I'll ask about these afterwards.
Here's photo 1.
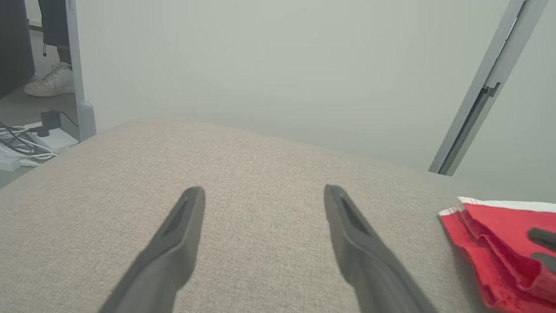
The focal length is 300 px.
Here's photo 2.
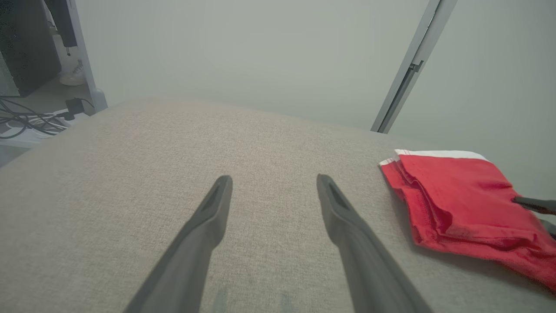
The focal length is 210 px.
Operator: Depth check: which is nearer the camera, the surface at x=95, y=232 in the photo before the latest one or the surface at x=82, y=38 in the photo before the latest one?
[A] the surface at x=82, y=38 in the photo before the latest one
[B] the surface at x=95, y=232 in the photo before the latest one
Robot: B
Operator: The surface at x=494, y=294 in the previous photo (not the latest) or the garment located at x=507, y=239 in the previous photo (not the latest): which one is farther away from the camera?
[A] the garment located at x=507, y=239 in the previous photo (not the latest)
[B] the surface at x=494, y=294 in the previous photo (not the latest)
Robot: A
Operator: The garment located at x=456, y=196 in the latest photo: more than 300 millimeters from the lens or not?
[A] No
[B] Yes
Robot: A
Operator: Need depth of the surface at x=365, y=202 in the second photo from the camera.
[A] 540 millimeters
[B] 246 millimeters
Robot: B
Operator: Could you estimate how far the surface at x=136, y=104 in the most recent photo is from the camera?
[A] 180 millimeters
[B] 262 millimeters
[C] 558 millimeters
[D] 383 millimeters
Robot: D
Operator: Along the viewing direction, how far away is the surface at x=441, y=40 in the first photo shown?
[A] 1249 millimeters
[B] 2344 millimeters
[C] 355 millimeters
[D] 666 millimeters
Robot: D
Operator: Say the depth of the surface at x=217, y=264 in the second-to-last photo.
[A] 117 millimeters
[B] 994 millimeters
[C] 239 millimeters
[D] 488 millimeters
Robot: C
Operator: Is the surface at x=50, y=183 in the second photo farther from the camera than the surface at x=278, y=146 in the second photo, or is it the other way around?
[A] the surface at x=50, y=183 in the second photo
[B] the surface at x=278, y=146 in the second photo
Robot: B
